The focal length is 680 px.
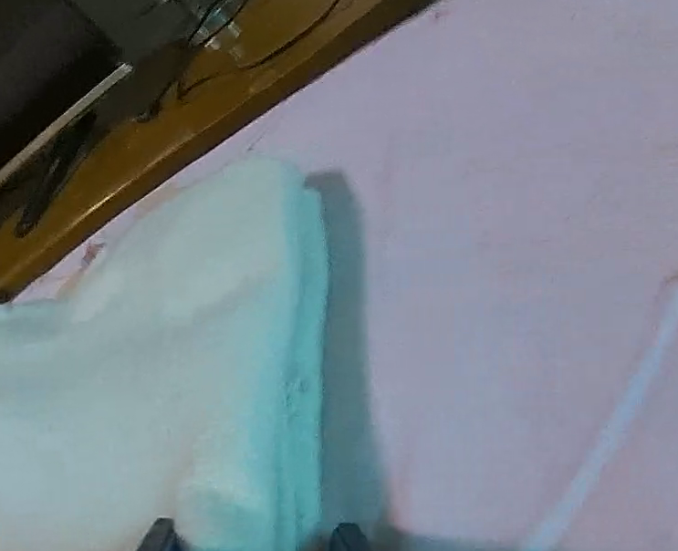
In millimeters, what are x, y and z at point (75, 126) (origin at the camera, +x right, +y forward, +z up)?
(-334, 828, 203)

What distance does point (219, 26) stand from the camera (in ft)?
2.786

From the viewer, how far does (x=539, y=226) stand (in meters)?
0.183

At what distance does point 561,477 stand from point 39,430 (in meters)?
0.145

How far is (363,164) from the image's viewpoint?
253 millimetres

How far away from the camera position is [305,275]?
203mm

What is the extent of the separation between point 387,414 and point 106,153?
69.7 cm

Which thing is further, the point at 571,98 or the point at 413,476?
the point at 571,98

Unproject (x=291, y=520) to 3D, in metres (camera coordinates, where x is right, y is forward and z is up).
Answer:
(-0.009, 0.134, -0.050)

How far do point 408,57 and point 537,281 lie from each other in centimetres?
16.2

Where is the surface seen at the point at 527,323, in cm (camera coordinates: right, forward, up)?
(4.6, 16.3, -1.1)

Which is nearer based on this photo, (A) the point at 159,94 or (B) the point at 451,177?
(B) the point at 451,177

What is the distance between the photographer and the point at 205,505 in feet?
0.420

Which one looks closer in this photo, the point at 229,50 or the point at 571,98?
the point at 571,98

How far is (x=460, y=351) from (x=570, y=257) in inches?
1.50

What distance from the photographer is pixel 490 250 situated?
0.614 ft

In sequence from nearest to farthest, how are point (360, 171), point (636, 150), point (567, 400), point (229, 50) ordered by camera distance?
point (567, 400), point (636, 150), point (360, 171), point (229, 50)

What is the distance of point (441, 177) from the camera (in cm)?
22.2

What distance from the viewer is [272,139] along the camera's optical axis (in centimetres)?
31.9

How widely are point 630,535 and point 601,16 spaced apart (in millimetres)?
195

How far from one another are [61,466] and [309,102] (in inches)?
8.43

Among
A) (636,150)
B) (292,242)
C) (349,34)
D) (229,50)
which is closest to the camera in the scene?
(636,150)

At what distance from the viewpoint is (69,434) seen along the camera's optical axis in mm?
178
